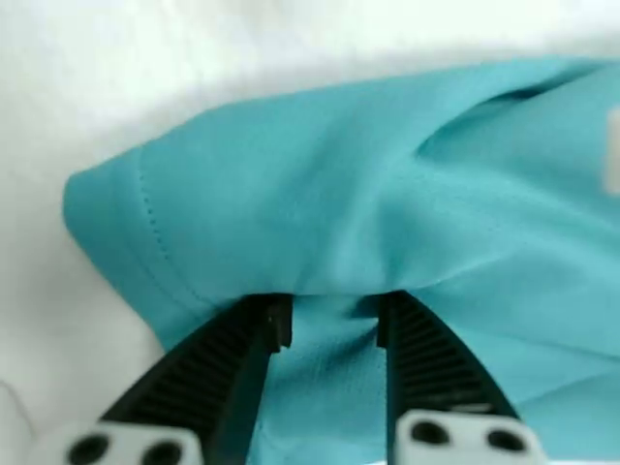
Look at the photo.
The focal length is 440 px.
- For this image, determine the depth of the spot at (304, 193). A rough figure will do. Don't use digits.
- Five inches
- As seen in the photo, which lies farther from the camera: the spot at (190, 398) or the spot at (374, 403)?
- The spot at (374, 403)
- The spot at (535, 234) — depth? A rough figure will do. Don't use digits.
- Five inches
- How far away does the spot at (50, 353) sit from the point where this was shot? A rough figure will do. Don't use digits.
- Six inches
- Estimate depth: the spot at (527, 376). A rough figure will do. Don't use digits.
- Six inches
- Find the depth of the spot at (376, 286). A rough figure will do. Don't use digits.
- Five inches
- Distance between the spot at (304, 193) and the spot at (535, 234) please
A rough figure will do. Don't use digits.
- Three inches
